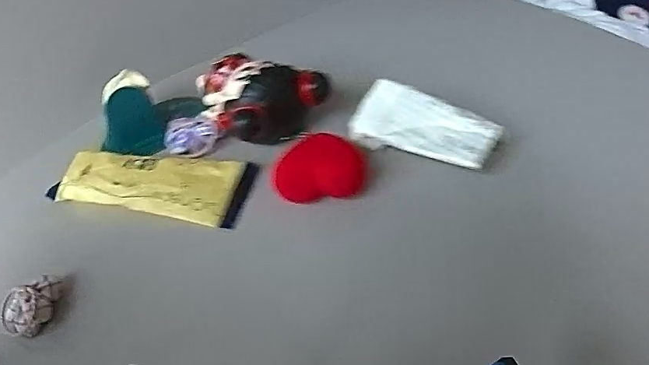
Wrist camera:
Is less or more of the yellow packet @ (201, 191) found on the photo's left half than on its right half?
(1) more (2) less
(1)
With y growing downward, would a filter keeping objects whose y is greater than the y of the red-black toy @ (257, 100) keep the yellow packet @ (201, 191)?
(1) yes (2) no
(1)
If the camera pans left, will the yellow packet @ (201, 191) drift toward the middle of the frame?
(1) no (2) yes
(2)
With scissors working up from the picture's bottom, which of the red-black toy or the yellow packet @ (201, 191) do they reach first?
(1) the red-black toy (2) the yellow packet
(2)
